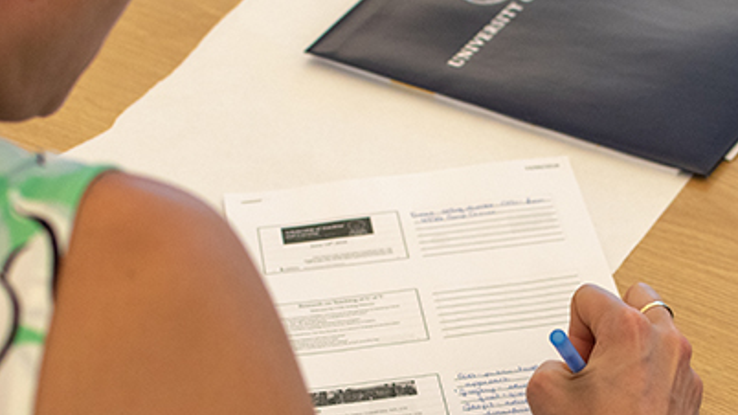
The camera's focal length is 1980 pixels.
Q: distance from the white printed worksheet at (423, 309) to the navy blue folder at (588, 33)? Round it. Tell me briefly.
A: About 10 inches, straight-line.
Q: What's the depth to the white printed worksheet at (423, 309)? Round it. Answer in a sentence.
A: It's 40 inches away.
